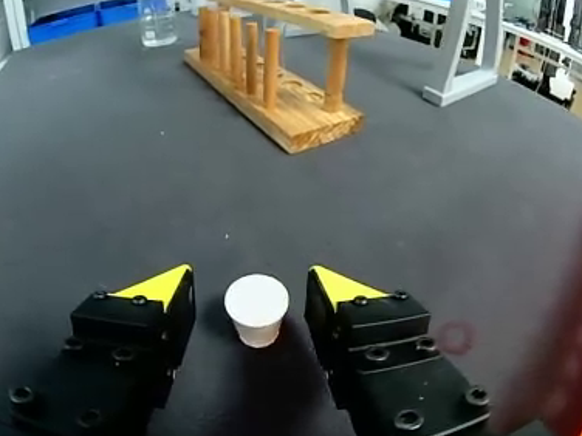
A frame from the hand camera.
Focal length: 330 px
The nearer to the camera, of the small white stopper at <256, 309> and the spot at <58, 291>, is the small white stopper at <256, 309>.
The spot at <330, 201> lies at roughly 7 inches from the camera.
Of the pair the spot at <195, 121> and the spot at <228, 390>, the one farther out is the spot at <195, 121>.
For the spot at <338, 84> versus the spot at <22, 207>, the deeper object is the spot at <338, 84>.
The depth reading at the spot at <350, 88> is 12 inches.
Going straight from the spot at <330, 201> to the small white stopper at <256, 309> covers 4 inches.
